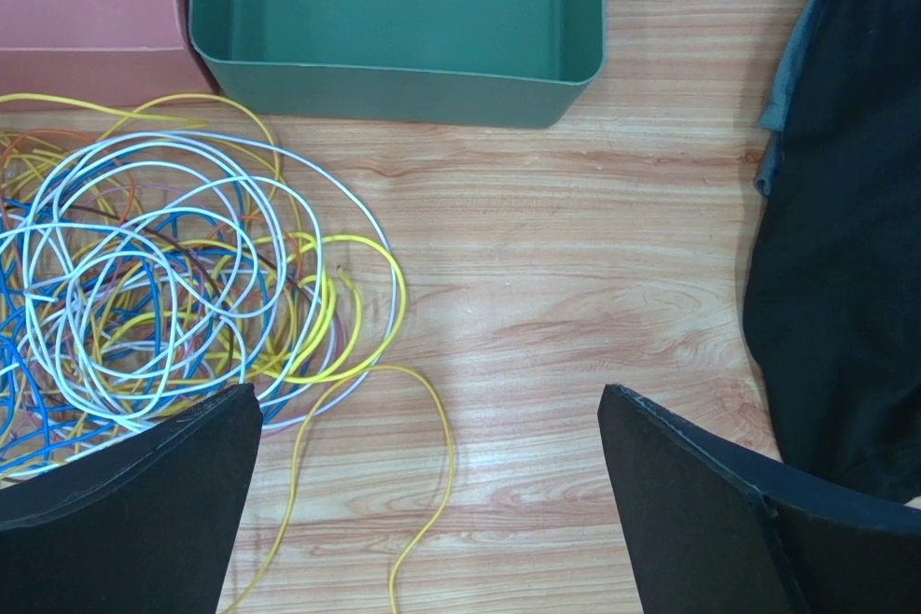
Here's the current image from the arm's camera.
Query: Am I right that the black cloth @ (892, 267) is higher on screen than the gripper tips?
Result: yes
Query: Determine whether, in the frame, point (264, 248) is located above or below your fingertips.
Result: above
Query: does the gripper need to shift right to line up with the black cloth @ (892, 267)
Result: yes
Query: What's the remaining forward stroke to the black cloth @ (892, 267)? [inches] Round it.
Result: 5
